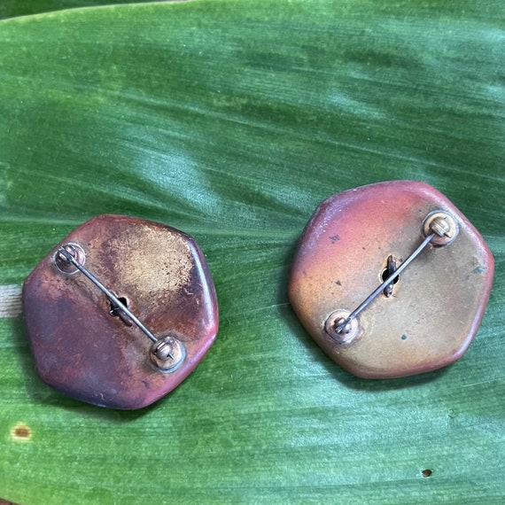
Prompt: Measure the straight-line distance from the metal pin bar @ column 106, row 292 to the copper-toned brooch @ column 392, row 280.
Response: about 5 centimeters

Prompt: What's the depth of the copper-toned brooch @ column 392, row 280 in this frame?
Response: about 16 centimeters

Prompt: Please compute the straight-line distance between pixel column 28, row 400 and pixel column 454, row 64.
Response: about 10 centimeters

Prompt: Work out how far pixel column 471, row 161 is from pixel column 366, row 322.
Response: about 4 centimeters

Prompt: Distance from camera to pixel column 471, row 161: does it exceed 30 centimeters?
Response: no

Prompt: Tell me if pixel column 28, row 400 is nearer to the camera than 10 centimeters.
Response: no

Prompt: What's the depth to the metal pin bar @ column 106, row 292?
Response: about 16 centimeters

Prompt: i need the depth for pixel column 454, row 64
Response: about 16 centimeters

